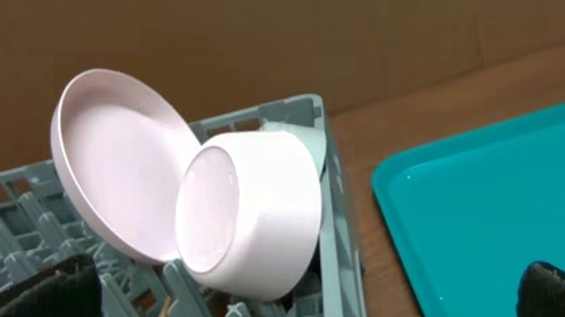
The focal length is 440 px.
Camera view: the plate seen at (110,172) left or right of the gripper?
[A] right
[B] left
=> [B] left
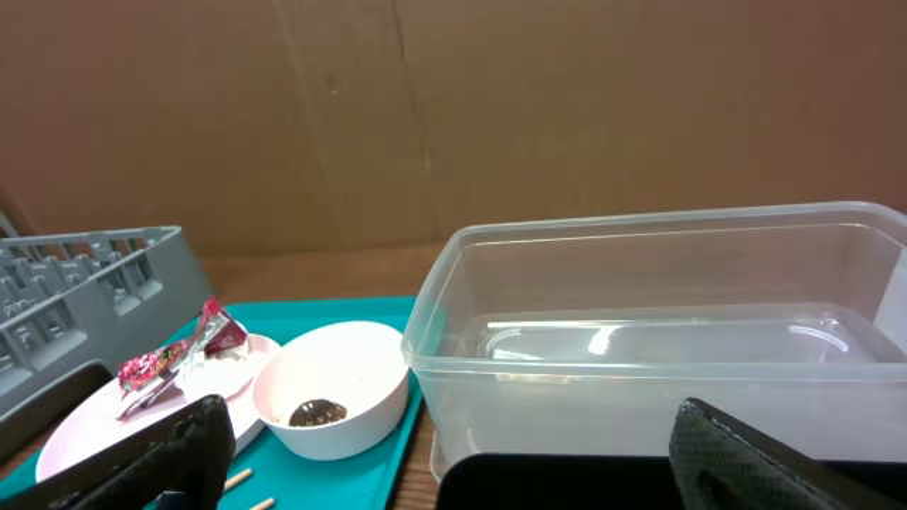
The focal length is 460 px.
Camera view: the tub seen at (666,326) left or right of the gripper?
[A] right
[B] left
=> [A] right
